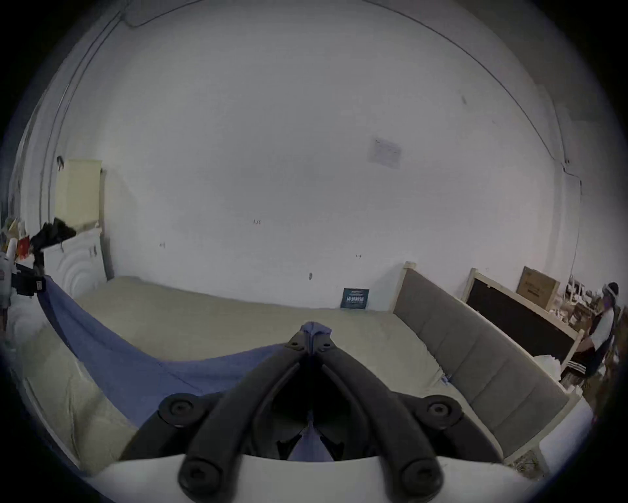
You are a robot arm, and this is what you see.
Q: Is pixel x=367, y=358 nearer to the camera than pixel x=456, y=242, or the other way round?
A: pixel x=367, y=358
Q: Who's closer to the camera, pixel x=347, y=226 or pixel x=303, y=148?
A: pixel x=303, y=148
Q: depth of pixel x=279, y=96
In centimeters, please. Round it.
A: 79
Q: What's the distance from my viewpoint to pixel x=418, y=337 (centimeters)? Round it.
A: 80
